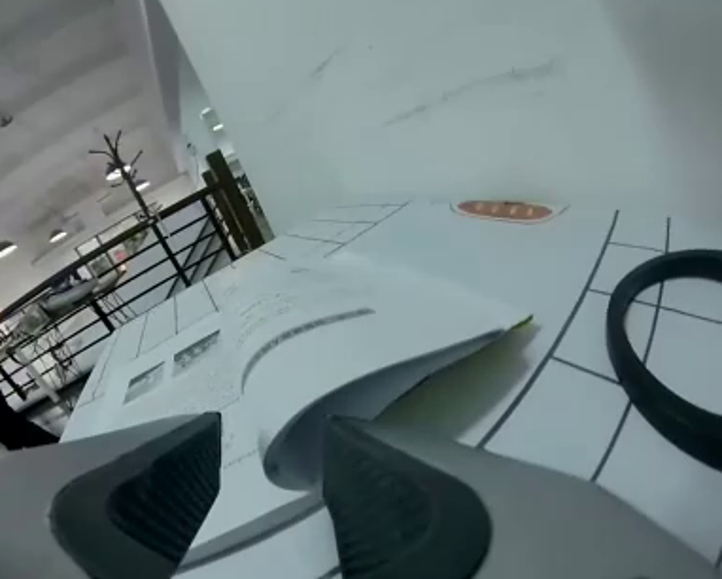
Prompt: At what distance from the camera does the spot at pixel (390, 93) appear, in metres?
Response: Approximately 0.414 m.

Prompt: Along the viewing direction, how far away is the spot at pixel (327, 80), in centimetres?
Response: The camera is 49.5 cm from the spot at pixel (327, 80).

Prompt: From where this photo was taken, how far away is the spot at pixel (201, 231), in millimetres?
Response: Depth: 2443 mm.

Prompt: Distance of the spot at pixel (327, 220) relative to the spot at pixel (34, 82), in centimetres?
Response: Around 470.5 cm.

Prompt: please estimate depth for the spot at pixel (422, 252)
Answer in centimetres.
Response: Depth: 32.3 cm.

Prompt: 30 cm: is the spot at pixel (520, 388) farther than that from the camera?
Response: No

